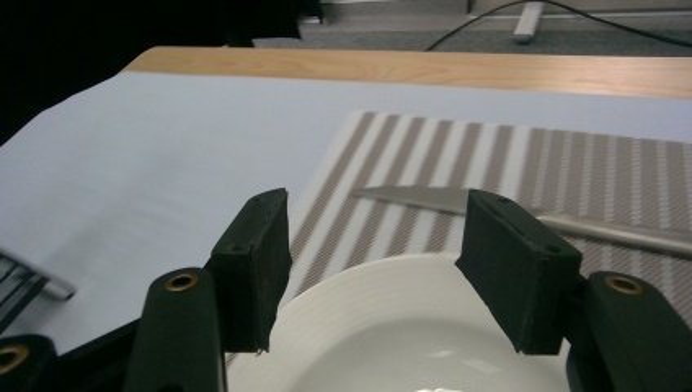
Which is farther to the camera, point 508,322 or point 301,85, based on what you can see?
point 301,85

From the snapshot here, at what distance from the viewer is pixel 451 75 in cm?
35.6

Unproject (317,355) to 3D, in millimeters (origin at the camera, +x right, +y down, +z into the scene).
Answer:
(-13, 78, 175)

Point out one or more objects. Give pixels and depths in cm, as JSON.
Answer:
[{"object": "plate", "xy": [408, 343], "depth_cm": 17.9}, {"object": "knife", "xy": [446, 200], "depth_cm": 24.0}]

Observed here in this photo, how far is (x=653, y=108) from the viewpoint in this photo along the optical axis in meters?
0.24

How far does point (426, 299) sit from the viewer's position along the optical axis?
176mm

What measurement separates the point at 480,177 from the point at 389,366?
0.14m

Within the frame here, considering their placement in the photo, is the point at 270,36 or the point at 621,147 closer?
the point at 621,147

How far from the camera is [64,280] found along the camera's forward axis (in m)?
0.29

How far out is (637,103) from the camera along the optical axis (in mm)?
250

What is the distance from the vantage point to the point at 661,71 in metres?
0.29

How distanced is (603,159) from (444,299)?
153 millimetres

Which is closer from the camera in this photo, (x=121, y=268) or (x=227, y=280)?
(x=227, y=280)

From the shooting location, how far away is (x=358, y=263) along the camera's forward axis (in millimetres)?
231

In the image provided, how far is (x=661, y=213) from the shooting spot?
20.0cm

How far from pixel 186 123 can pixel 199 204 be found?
13.4 cm

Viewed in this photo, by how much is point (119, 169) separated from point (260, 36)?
1.32m

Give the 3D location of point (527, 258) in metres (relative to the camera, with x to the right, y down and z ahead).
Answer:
(0.037, 0.013, 0.071)
